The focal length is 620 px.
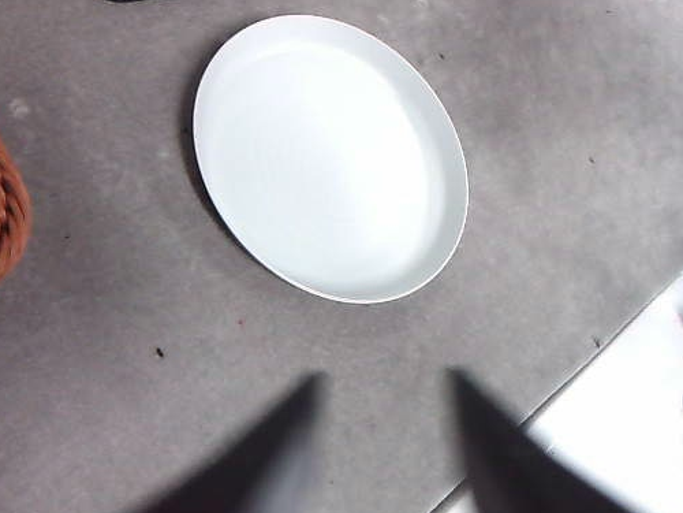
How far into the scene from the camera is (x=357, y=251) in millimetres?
383

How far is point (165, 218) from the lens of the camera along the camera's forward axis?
335mm

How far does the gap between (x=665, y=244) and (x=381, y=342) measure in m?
0.33

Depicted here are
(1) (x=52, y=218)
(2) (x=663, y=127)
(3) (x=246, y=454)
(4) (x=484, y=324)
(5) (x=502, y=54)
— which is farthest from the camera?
(2) (x=663, y=127)

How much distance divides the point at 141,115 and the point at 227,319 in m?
0.12

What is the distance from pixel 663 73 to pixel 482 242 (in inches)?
14.00

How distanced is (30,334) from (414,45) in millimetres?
322

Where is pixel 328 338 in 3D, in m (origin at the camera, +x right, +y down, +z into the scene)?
(-0.007, 0.047, 0.361)

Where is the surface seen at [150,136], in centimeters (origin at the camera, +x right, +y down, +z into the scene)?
(-10.2, -6.5, 34.3)

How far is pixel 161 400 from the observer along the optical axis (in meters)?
0.31

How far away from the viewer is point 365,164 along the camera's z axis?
0.40m

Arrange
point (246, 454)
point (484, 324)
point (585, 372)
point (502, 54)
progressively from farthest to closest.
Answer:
1. point (502, 54)
2. point (585, 372)
3. point (484, 324)
4. point (246, 454)

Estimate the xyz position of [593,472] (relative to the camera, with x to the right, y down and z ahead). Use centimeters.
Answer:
(17.7, 15.2, 43.1)

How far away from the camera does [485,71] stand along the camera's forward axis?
0.49m

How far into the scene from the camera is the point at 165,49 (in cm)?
36.1

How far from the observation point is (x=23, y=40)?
1.066 ft

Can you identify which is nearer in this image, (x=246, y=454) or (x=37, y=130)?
(x=246, y=454)

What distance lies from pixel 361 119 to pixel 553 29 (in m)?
0.26

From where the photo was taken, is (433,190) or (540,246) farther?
(540,246)

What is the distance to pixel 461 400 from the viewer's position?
0.10 metres

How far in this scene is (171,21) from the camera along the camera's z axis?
368 millimetres

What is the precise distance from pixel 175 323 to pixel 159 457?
0.209 feet

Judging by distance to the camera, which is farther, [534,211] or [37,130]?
[534,211]
